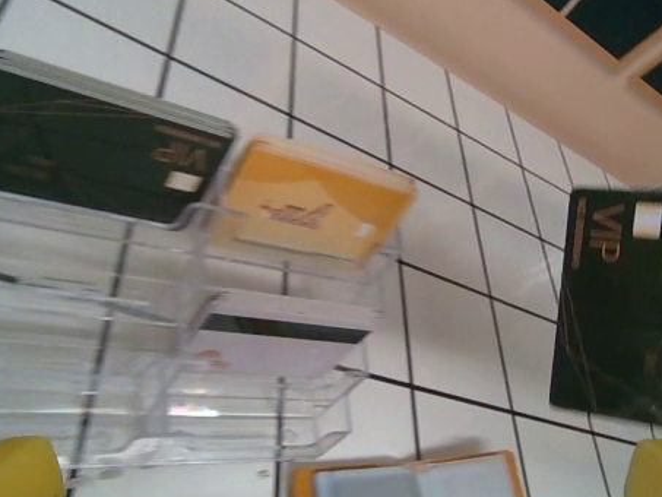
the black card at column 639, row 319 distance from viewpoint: 0.20 meters
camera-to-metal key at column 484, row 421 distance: not found
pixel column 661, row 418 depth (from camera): 0.20 meters
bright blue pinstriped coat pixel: not found
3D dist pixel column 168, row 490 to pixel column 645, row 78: 0.71 meters
